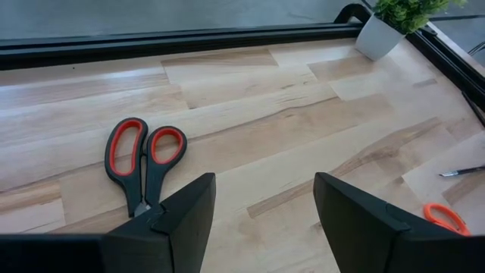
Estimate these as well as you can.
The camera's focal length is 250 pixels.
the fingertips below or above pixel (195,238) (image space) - Above.
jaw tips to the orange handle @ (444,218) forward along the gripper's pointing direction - 16.0 cm.
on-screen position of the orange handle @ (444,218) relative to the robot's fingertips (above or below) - Below.
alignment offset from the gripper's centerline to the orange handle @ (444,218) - Right 24.3 cm / down 14.5 cm.
